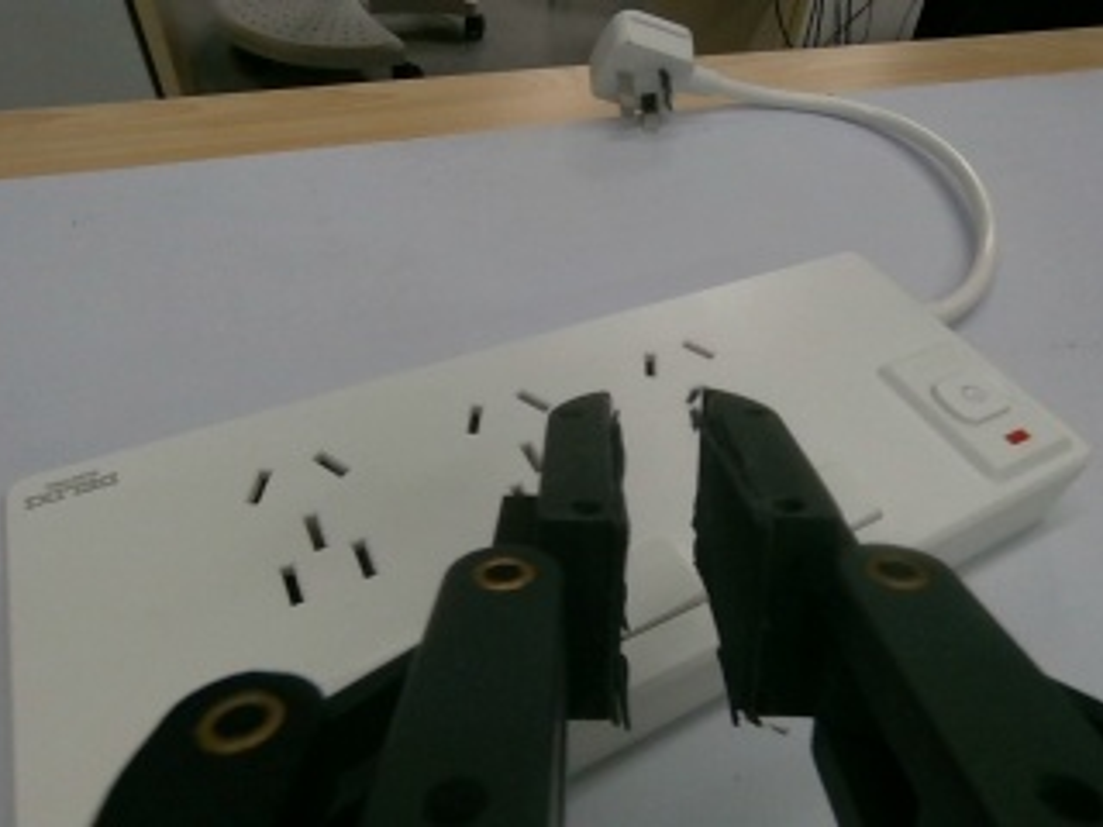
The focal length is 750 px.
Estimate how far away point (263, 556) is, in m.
0.133
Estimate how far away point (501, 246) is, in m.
0.244
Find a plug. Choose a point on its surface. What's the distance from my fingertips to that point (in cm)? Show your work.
Where the fingertips would meet: pixel (643, 463), depth ~ 11.4 cm
Plug: pixel (642, 60), depth ~ 29.3 cm
Ahead = object depth - fingertip depth = 29.3 - 11.4 = 17.9 cm
Right of the fingertips ~ 1.5 cm
Down from the fingertips ~ -14.7 cm
Distance = sqrt(ahead**2 + right**2 + down**2) = sqrt(17.9**2 + 1.5**2 + (-14.7)**2) = 23.2 cm
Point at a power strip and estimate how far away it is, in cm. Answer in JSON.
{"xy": [243, 546], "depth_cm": 13.4}
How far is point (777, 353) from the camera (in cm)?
18.4
